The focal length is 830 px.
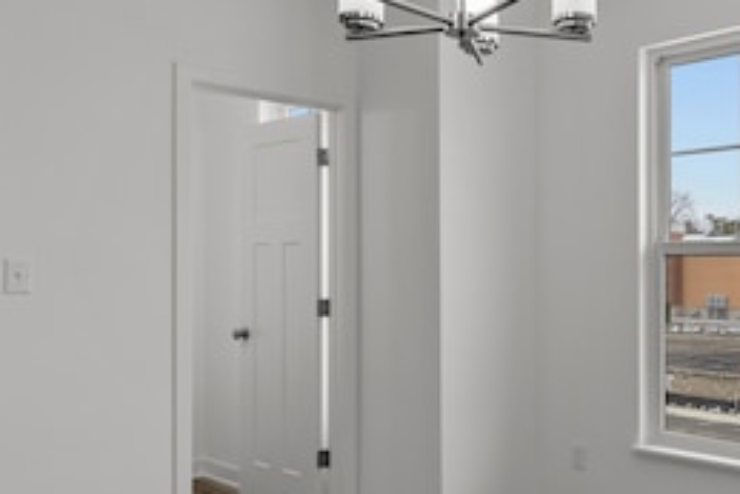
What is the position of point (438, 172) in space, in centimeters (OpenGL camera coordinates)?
(33, 33, -375)

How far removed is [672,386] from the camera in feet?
11.7

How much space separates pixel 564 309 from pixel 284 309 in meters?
1.48

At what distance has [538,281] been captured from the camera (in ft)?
13.4

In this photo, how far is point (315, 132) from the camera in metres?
4.33

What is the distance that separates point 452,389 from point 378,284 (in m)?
0.65

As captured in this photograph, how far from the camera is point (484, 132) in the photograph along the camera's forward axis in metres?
3.89

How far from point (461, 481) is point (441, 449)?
203 millimetres

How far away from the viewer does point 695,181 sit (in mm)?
3493

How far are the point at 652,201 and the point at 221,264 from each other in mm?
2638

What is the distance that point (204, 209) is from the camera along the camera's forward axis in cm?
536

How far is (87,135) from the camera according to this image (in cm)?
357

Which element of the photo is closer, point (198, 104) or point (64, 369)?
point (64, 369)

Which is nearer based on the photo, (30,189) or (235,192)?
(30,189)

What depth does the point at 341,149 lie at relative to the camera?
422 centimetres

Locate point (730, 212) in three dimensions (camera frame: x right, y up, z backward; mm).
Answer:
(1543, 149, -3335)

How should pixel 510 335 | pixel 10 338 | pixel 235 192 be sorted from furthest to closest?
pixel 235 192, pixel 510 335, pixel 10 338

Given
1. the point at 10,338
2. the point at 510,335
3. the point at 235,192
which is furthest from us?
the point at 235,192

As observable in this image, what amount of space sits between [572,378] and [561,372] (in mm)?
76

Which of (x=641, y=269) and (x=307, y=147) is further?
(x=307, y=147)

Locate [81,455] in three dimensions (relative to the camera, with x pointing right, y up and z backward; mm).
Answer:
(-1037, -799, -3531)

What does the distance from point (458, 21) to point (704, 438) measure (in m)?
2.32

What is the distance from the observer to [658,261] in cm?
359
